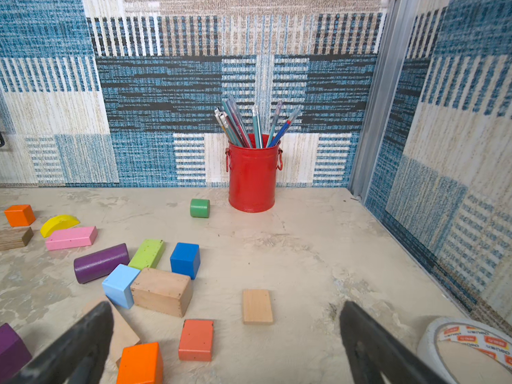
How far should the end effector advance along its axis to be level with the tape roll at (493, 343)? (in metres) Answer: 0.069 m
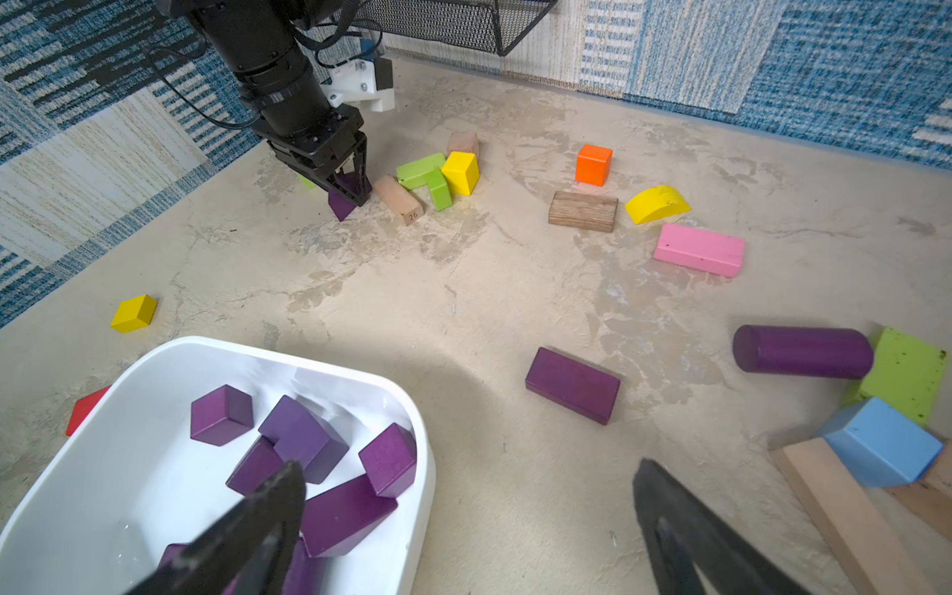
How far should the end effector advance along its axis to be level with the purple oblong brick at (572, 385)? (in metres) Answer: 0.122 m
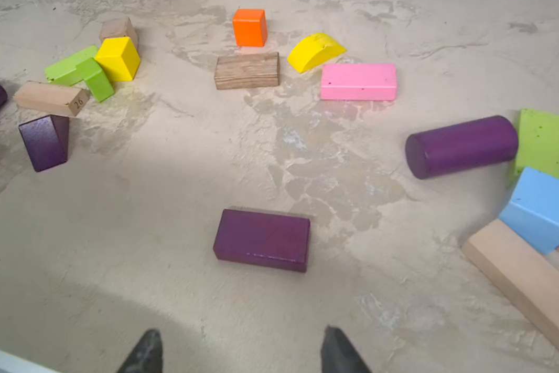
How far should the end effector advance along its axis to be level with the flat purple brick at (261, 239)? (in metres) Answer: 0.116 m
